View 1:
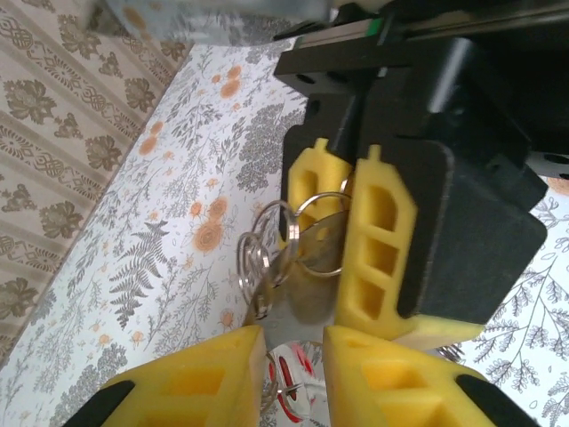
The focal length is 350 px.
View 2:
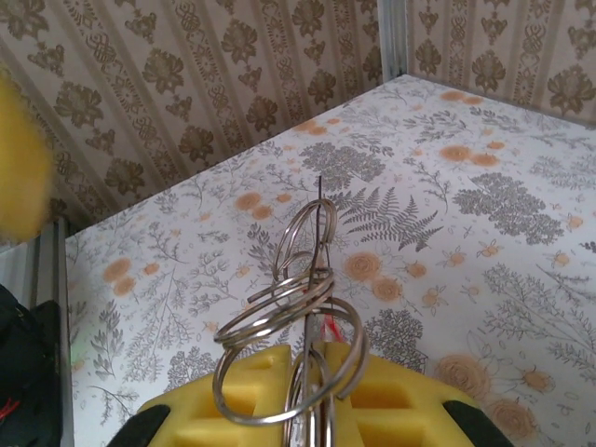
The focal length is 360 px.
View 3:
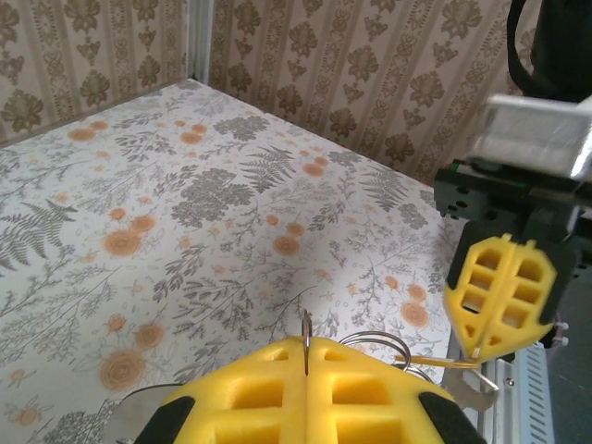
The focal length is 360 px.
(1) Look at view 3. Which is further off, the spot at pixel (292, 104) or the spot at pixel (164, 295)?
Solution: The spot at pixel (292, 104).
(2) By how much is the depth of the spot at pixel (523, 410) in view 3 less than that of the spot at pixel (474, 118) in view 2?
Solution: 5.7 inches.
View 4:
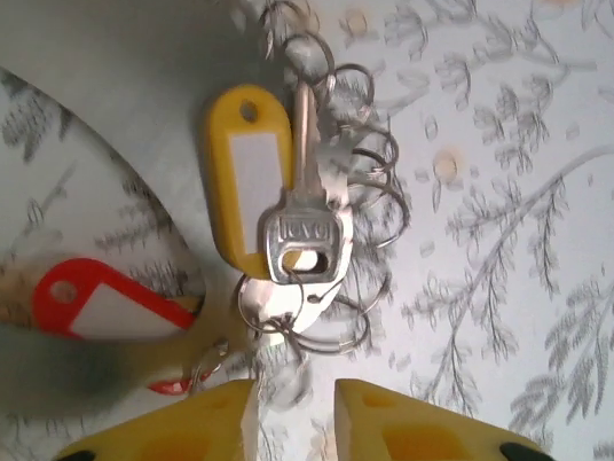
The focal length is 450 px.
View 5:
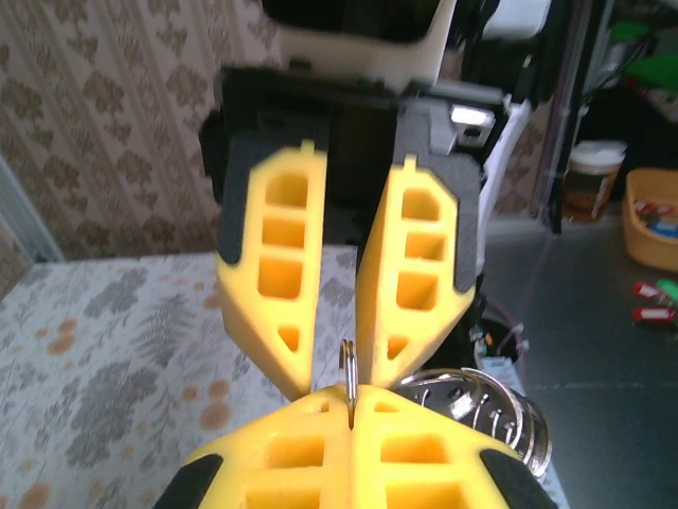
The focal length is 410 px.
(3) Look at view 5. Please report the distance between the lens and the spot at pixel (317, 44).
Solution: 4.8 inches.
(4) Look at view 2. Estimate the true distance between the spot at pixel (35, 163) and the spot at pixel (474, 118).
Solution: 24.0 inches.
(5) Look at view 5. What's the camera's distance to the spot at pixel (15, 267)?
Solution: 31.7 inches.
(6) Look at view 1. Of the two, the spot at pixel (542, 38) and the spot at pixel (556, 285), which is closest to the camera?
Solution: The spot at pixel (542, 38).
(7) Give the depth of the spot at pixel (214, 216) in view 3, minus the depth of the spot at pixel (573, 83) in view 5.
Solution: -4.0 inches.
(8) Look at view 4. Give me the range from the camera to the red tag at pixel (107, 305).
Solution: 4.3 inches.
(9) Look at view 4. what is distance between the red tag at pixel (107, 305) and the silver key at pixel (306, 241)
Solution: 2.1 inches.
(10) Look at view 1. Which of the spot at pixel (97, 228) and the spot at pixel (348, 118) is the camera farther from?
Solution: The spot at pixel (97, 228).
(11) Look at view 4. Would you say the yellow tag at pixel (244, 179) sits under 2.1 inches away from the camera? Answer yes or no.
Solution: No.
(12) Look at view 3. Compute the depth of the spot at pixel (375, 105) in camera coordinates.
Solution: 30.6 inches.
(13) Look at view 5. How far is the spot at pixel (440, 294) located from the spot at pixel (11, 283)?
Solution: 37.5 inches.
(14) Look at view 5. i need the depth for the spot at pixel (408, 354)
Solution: 3.9 inches.
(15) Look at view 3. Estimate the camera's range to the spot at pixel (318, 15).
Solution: 28.7 inches.
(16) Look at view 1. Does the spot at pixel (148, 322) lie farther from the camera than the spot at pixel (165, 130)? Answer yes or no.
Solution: No.
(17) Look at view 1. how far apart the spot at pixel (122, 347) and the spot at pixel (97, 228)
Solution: 9.0 inches.
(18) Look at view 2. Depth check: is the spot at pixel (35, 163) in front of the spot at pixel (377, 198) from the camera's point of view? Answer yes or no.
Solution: Yes.
